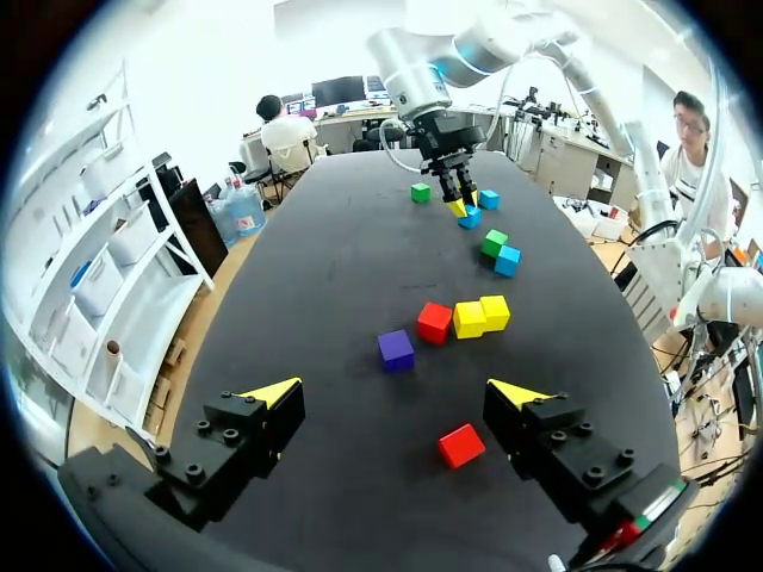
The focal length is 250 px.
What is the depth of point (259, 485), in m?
0.168
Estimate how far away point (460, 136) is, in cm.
33.2
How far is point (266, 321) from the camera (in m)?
0.313
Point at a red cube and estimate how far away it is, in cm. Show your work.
Location: (433, 324)
Edges: (428, 340), (439, 305)
Size in pixels = sqrt((439 - 428)**2 + (340 - 305)**2) = 37 px
True size ~ 4.1 cm
Depth = focal length * true size / size in pixels = 250 * 4.1 / 37 = 27.7 cm
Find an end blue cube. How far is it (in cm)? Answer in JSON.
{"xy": [472, 219], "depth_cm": 41.8}
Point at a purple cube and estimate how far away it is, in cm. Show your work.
Location: (396, 348)
Edges: (392, 331), (401, 370)
Size in pixels = sqrt((401 - 392)**2 + (370 - 331)**2) = 40 px
True size ~ 4.1 cm
Depth = focal length * true size / size in pixels = 250 * 4.1 / 40 = 25.6 cm
